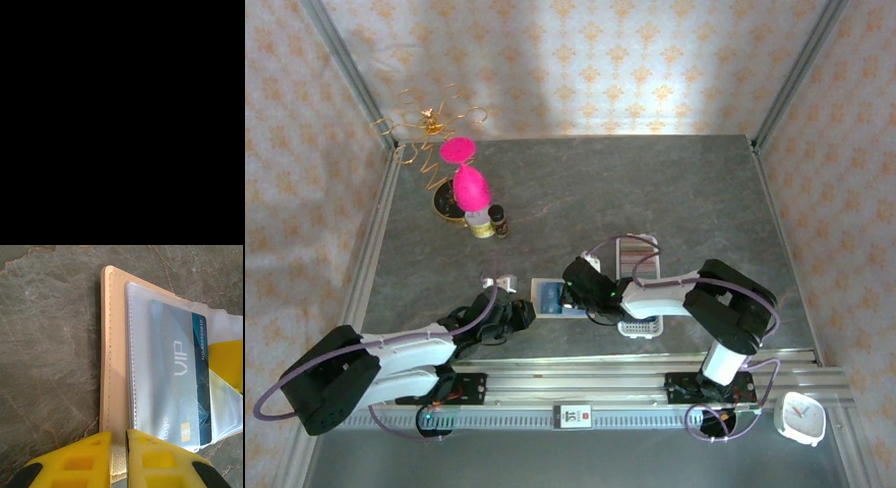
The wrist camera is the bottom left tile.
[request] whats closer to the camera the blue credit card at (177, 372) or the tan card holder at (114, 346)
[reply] The tan card holder
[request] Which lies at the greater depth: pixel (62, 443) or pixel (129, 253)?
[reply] Pixel (129, 253)
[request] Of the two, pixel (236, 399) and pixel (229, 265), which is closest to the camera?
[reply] Pixel (236, 399)
